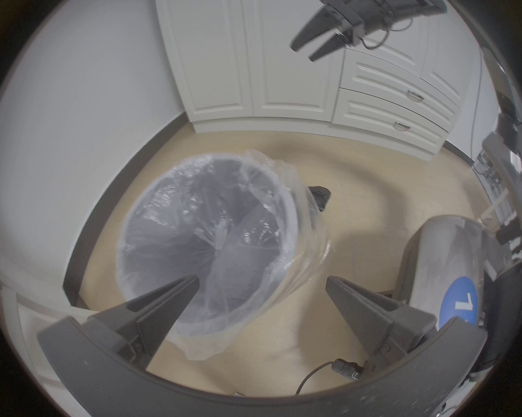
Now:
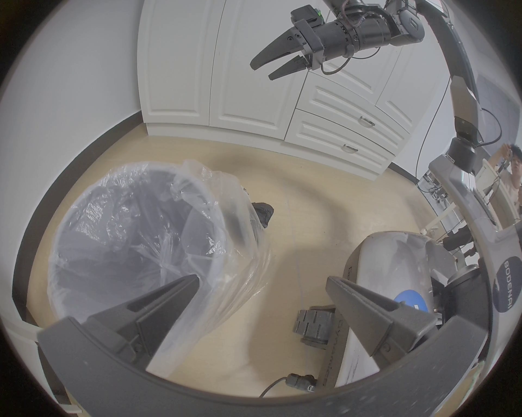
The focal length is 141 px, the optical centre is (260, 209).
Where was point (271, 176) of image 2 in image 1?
[323, 160]
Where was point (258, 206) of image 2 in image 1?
[315, 189]
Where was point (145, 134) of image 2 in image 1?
[193, 133]
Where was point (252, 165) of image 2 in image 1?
[302, 151]
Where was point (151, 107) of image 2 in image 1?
[194, 106]
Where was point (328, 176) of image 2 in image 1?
[381, 157]
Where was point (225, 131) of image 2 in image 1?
[271, 119]
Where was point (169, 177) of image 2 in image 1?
[234, 167]
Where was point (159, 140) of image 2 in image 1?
[207, 136]
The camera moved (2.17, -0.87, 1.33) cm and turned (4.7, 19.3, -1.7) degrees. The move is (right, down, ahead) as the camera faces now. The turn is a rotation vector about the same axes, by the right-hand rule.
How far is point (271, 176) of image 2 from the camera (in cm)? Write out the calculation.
In image 1: (323, 160)
Lens distortion: small
With the camera's turn undone = (323, 160) rotated by (-4.7, -19.3, 1.7) degrees = (272, 177)
Shift in x = 272 − 271 = 1 px, too small to triangulate
Estimated depth ≈ 61.3 cm
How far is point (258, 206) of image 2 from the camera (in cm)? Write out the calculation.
In image 1: (315, 189)
Lens distortion: small
With the camera's turn undone = (315, 189) rotated by (-4.7, -19.3, 1.7) degrees = (265, 203)
Shift in x = 265 − 258 = 7 px, too small to triangulate
Estimated depth ≈ 33.1 cm
